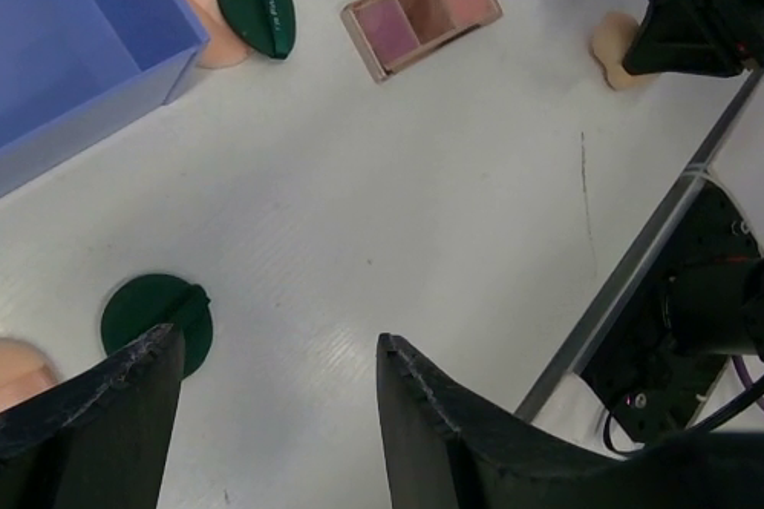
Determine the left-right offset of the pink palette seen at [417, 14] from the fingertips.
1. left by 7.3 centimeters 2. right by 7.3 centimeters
2
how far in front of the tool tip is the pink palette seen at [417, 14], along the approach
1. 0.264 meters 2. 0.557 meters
1
